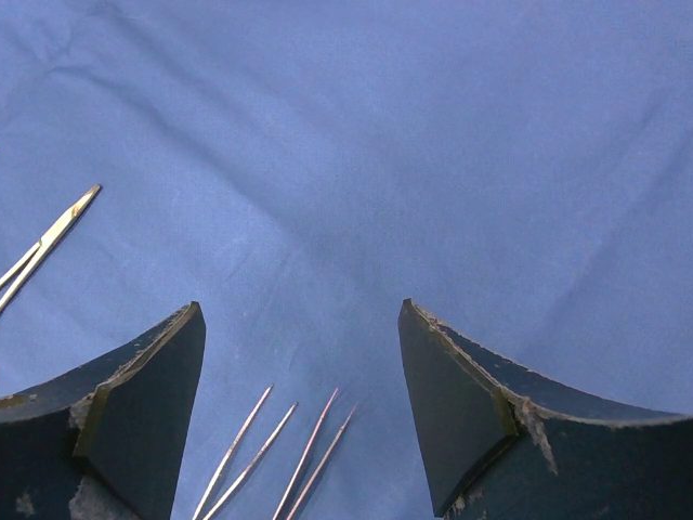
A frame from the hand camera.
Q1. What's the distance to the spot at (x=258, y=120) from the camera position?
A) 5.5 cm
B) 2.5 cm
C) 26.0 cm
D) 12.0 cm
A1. C

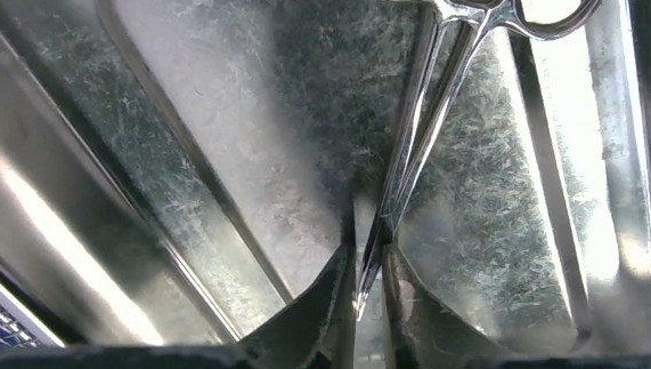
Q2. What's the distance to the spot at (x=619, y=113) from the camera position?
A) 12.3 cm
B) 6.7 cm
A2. A

